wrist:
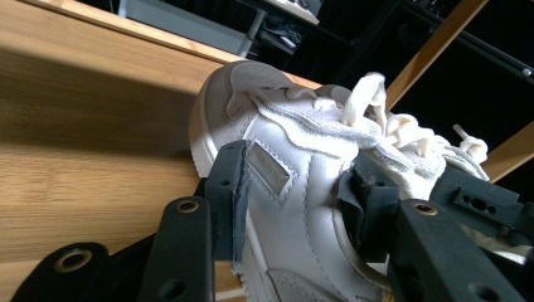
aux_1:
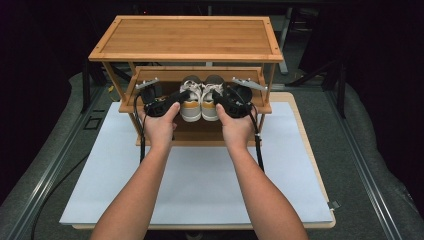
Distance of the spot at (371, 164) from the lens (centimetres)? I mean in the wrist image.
8.7
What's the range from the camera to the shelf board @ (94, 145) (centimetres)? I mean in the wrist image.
13.3
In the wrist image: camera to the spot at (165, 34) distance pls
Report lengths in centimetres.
24.3
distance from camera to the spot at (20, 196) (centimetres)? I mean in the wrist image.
10.1
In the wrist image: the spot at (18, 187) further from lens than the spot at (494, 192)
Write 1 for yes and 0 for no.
0
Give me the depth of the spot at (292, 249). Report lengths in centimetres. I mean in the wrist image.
8.5
